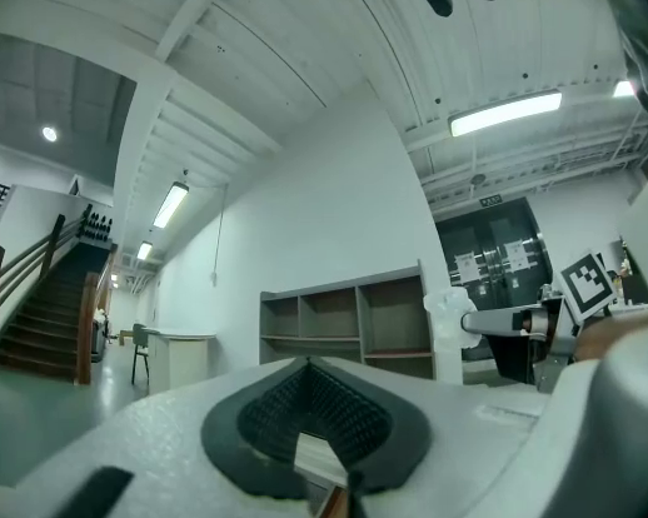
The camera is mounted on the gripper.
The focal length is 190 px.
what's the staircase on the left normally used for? it's used for walking up or down between floors.
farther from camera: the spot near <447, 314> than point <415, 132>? No
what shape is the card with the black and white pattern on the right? square, tilted at an angle
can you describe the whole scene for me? it's an indoor space with white walls, a white beamed ceiling and long bright lights. there's a staircase with wooden railings on the left, an empty grey shelf unit against the wall in the middle, and dark doors with papers stuck on them to the right. a dark gripper with a textured inside is in the foreground over a pale surface.
